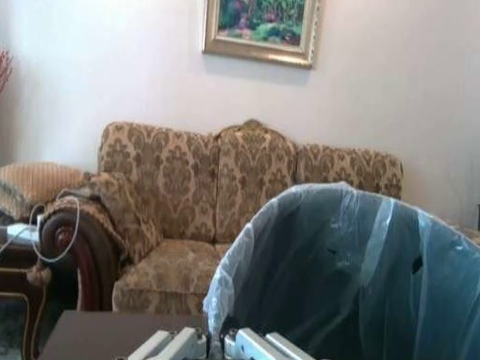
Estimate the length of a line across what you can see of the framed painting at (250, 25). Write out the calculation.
True size ≈ 80.2 cm
Opposite edges: (206, 22), (317, 30)
Size in the image = √((317 - 206)² + (30 - 22)²) = 111 px
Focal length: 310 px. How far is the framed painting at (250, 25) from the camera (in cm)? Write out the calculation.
Depth = focal length · true size / size in the image = 310 · 80.2 / 111 = 224.0 cm
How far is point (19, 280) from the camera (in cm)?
140.2
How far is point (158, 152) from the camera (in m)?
1.92
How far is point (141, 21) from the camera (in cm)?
208.9
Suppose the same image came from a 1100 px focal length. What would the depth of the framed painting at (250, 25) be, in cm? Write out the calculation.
Depth = focal length · true size / size in the image = 1100 · 80.2 / 111 = 794.8 cm
